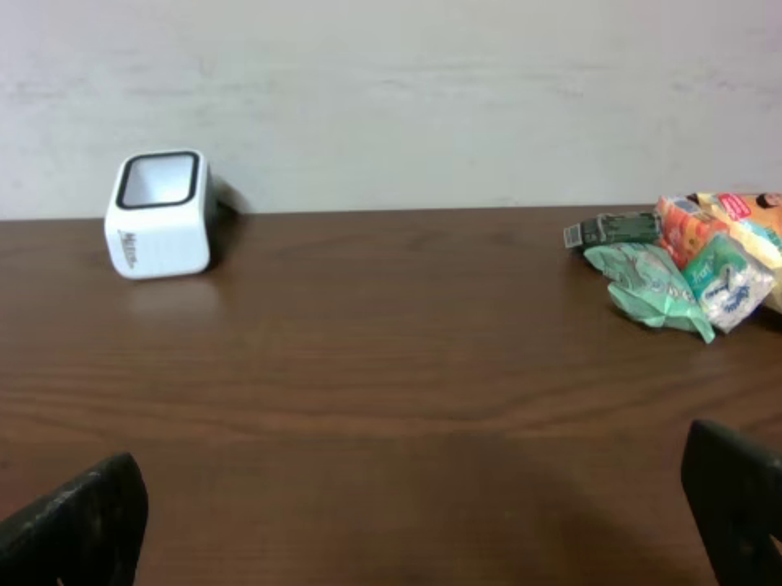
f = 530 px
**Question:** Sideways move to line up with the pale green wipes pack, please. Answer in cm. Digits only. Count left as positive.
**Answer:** -18.9

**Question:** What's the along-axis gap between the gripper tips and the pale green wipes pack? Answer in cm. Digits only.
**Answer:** 28.5

